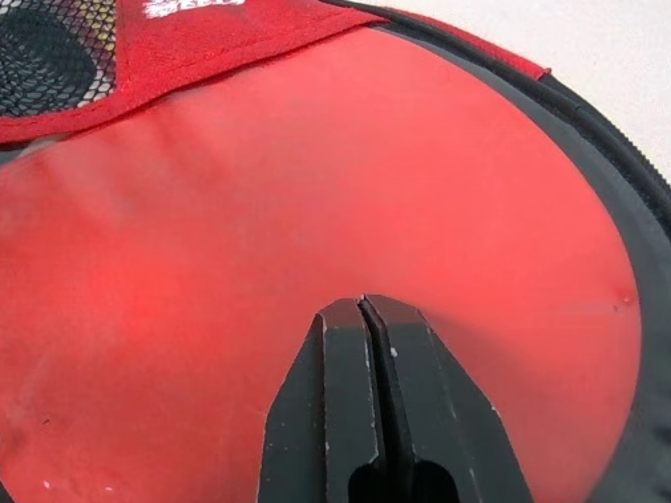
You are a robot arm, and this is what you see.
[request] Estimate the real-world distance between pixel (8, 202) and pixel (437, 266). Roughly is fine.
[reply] Roughly 0.10 m
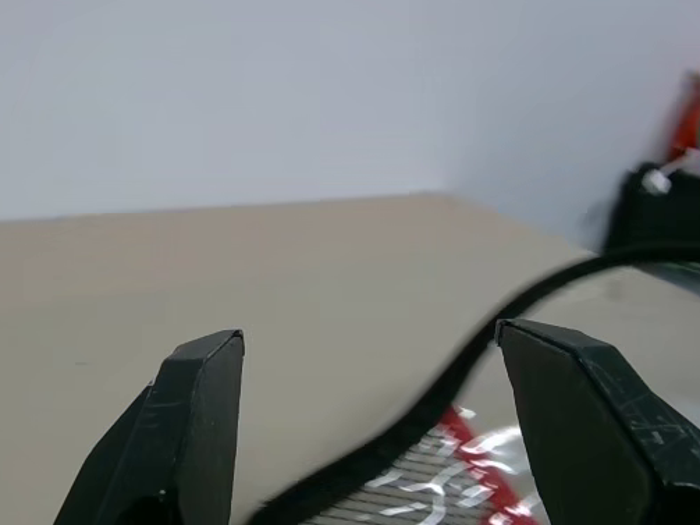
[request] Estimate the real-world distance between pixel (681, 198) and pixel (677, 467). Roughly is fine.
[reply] Roughly 1.17 m
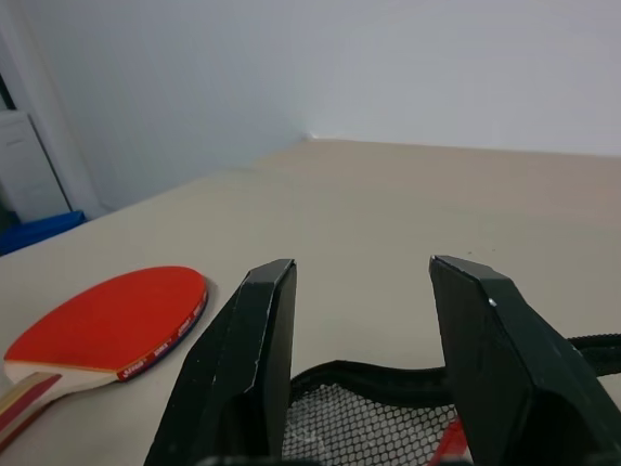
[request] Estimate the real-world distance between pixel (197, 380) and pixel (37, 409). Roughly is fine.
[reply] Roughly 0.28 m
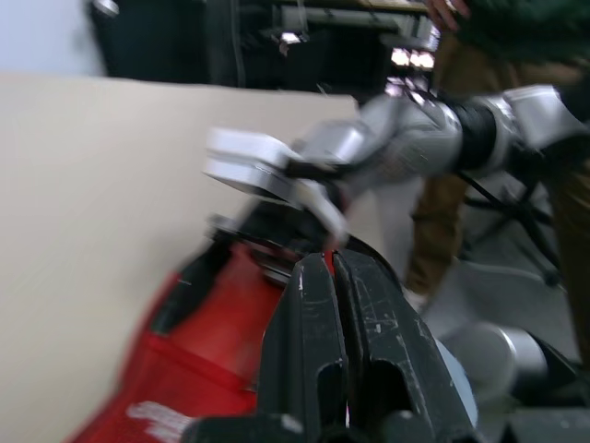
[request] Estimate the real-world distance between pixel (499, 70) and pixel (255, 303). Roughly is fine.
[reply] Roughly 0.79 m
